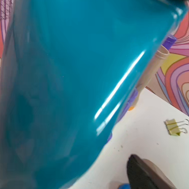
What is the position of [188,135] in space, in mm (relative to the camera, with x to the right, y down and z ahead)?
(318, 127, 713)

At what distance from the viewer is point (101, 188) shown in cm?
51.0

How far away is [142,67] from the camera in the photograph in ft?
0.247

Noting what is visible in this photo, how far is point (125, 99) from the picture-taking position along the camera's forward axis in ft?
0.240

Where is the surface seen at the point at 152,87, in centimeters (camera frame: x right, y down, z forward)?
(26.0, -4.0, 89.2)

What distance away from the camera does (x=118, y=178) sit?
54.2 cm

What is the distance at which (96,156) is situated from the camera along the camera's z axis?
2.80 inches

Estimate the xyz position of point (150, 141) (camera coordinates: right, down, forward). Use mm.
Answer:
(177, 143, 654)

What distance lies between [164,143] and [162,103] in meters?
0.187

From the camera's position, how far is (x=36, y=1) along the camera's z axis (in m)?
0.066

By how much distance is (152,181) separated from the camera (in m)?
0.086

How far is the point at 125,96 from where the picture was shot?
7.2 cm

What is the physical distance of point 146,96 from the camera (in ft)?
2.629
